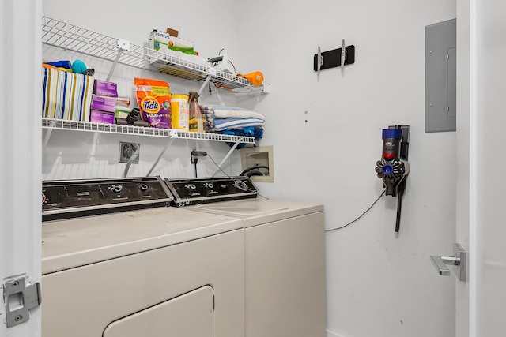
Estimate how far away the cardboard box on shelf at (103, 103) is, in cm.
139.7
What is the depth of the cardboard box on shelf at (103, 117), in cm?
138.7
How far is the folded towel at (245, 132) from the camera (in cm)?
207.3
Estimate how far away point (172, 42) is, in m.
1.686
